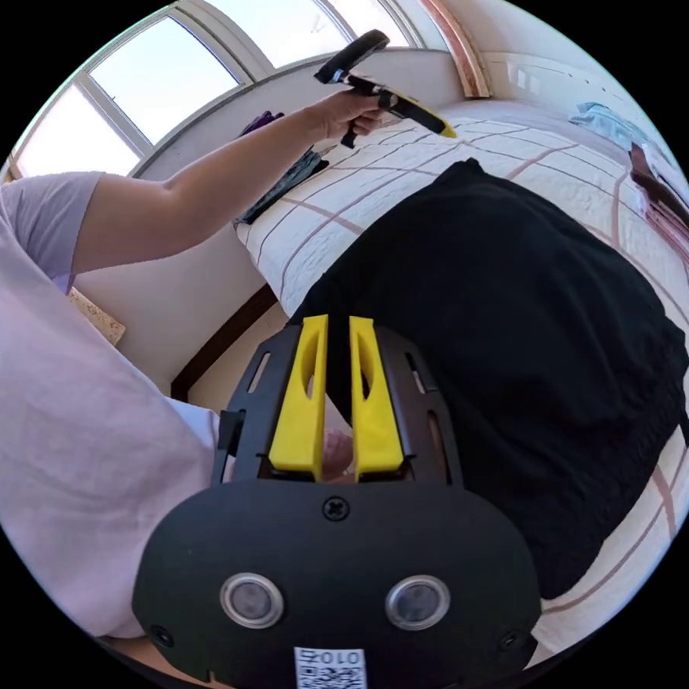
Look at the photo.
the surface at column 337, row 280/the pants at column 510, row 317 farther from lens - the surface at column 337, row 280
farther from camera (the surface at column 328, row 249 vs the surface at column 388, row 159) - the surface at column 388, row 159
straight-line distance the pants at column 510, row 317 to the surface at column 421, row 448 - 5.2 in
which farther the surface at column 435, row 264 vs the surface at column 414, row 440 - the surface at column 435, row 264
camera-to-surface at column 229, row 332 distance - 52.8 in
